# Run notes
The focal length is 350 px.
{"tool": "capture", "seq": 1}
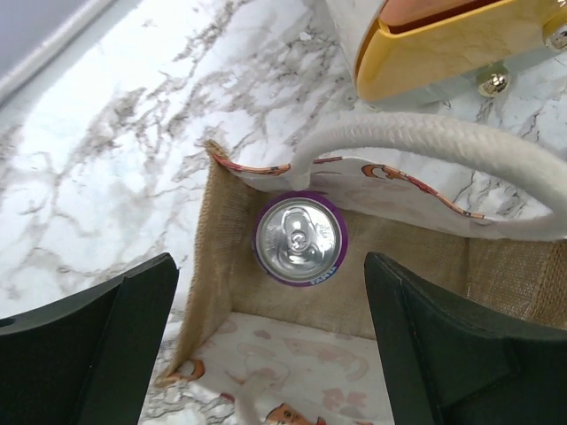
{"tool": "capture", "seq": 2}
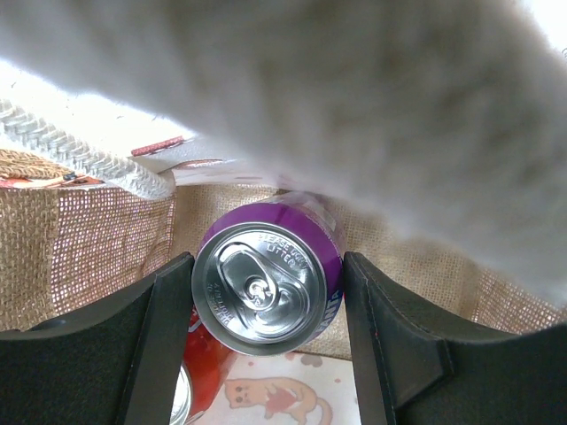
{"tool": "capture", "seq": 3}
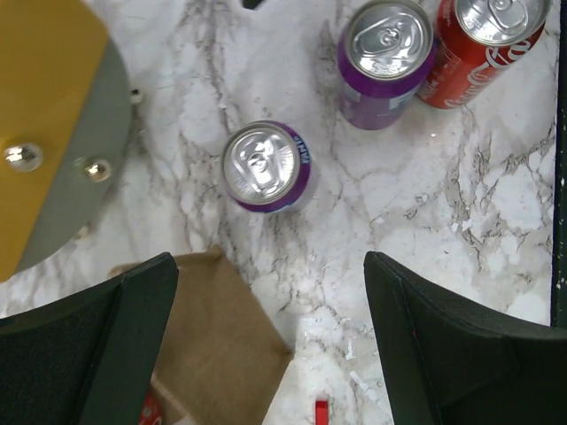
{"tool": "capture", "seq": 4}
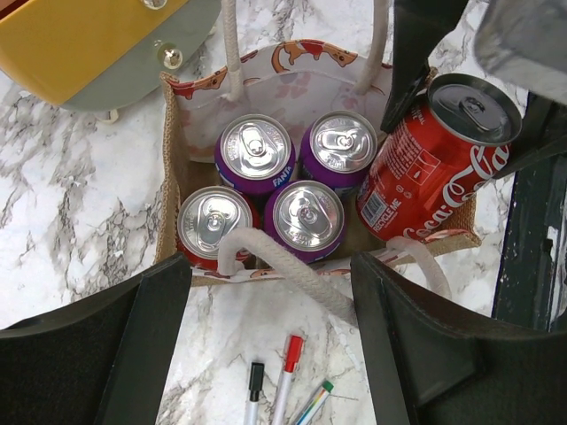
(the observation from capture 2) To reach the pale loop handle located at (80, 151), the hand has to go left.
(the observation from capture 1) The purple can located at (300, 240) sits 3 inches from the gripper's fingertips.
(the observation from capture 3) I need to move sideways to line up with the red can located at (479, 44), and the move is 5 inches to the right.
